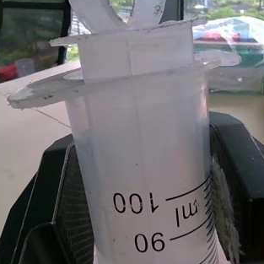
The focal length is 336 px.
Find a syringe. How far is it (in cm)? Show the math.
Position in the image: (138, 175)
Endpoints: (8, 102), (207, 101)
Apparent size = sqrt((207 - 8)**2 + (102 - 101)**2) = 199 px
Actual size ~ 4.4 cm
Distance from the camera = focal length * actual size / apparent size = 336 * 4.4 / 199 = 7.4 cm
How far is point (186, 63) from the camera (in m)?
0.07
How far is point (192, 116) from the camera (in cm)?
7.4
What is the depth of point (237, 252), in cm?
6.6
